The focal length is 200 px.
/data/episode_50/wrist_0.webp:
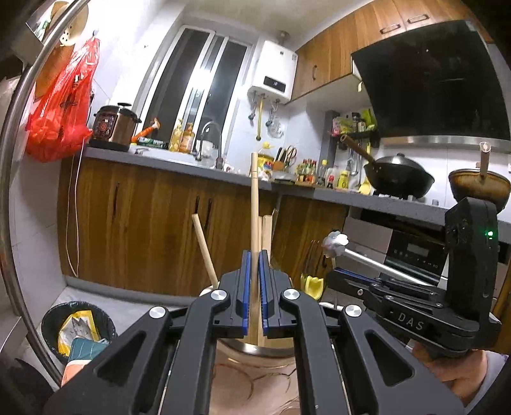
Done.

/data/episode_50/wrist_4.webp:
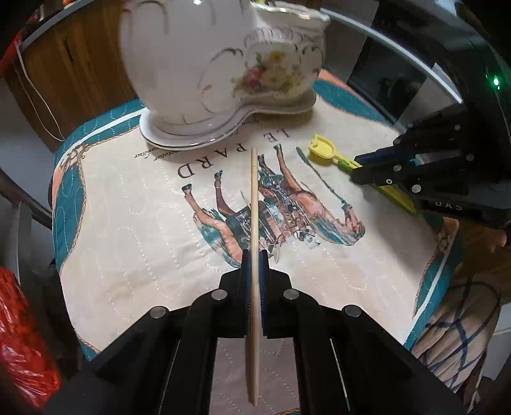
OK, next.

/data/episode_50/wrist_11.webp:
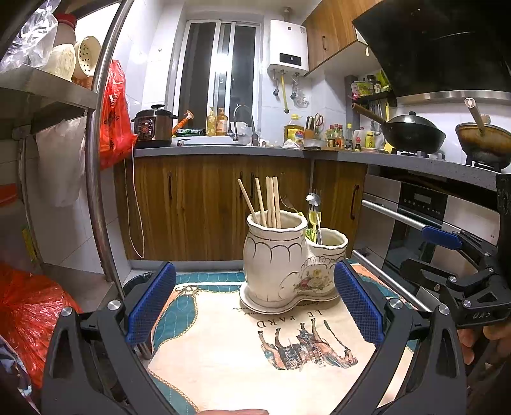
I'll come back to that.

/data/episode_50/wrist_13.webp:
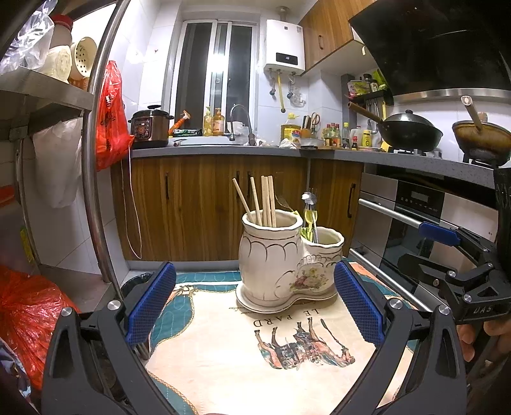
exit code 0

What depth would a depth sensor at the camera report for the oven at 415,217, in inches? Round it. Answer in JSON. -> {"value_in": 18}
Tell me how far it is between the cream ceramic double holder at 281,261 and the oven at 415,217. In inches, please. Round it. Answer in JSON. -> {"value_in": 20}
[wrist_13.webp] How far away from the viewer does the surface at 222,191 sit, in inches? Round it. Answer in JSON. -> {"value_in": 43}
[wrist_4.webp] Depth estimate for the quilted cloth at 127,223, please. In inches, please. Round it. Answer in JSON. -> {"value_in": 5}
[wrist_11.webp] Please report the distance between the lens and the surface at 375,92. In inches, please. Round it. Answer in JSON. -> {"value_in": 39}
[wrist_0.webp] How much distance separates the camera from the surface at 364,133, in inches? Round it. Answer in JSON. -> {"value_in": 43}
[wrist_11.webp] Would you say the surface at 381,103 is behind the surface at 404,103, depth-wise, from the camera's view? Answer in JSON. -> {"value": true}
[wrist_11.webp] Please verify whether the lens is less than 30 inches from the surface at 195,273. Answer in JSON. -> {"value": true}
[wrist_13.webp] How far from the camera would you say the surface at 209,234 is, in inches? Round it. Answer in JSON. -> {"value_in": 46}
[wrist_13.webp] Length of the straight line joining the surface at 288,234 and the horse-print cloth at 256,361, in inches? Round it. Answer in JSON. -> {"value_in": 7}
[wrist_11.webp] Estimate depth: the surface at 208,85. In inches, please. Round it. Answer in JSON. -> {"value_in": 60}
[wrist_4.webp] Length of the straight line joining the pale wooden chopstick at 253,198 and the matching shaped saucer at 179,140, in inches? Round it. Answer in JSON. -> {"value_in": 3}
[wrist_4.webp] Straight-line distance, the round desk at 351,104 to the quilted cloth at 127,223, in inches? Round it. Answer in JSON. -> {"value_in": 12}
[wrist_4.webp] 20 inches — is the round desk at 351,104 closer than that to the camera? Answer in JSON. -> {"value": true}
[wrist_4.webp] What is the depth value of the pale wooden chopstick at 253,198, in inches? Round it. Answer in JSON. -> {"value_in": 6}
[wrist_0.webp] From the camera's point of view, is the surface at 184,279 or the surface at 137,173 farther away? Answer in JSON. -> {"value": "surface at 184,279"}
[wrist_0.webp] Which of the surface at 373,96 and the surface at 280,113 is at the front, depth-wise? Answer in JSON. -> {"value": "surface at 373,96"}
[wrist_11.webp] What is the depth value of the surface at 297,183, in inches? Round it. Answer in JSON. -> {"value_in": 46}
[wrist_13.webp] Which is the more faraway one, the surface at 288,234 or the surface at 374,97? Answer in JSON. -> {"value": "surface at 374,97"}
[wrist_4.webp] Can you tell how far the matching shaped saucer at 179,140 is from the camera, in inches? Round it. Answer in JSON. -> {"value_in": 5}
